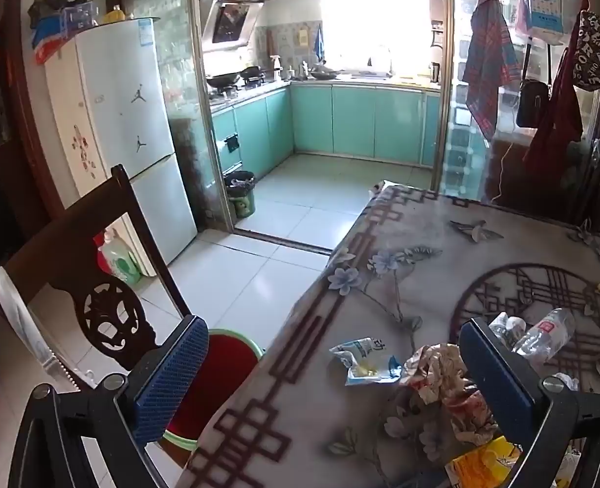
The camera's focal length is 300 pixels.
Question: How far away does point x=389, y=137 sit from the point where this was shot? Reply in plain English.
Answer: I'd estimate 2.49 m.

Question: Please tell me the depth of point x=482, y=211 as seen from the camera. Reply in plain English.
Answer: Roughly 0.65 m.

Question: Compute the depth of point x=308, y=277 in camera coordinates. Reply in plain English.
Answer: Looks like 1.60 m.

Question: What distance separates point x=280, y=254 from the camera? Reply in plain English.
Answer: The camera is 1.78 m from point x=280, y=254.

